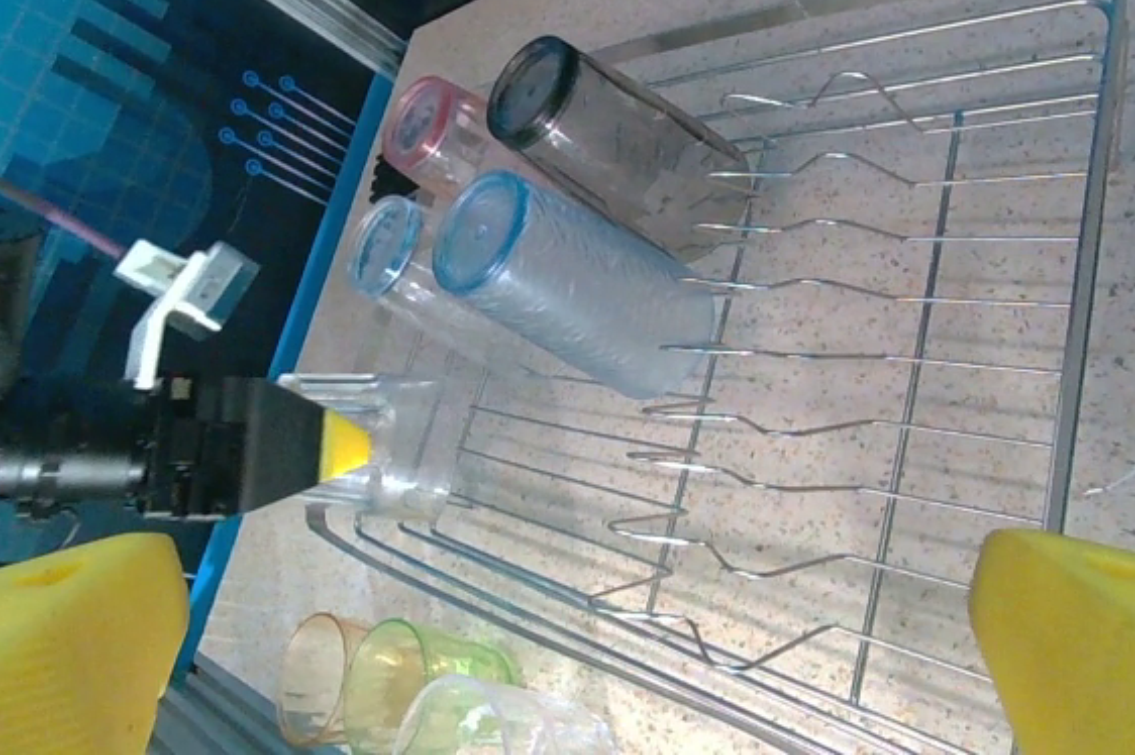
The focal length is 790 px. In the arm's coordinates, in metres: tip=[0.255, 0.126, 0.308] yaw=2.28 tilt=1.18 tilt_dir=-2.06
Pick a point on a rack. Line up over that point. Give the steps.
Rack: at (748, 544)
Going straight down, the gripper lands at: (1125, 719)
Gap right in the image ≈ -0.140 m
Gap up in the image ≈ 0.086 m
Image right, in the arm's axes = (cos(yaw), sin(yaw)) = (cos(2.28), sin(2.28)) = (-0.651, 0.759)
Image up, in the arm's axes = (-sin(yaw), cos(yaw)) = (-0.759, -0.651)
Move = gap right × image right + gap up × image up = -0.140 × (-0.651, 0.759) + 0.086 × (-0.759, -0.651) = (0.026, -0.162) m
Goal = tip + move = (0.255, 0.126) + (0.026, -0.162) = (0.281, -0.036) m
Distance to move = √(0.026² + (-0.162)²) = 0.164 m
Lined up before moving (within 0.02 m)? 0.164 ≥ 0.02, so no
